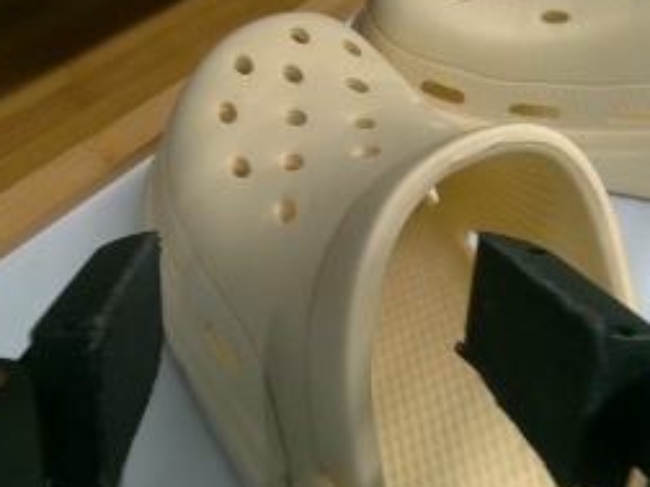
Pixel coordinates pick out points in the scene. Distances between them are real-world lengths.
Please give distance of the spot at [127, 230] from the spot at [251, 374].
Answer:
4.2 in
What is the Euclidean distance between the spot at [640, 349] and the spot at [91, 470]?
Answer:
2.8 in
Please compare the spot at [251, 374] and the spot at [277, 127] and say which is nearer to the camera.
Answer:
the spot at [251, 374]
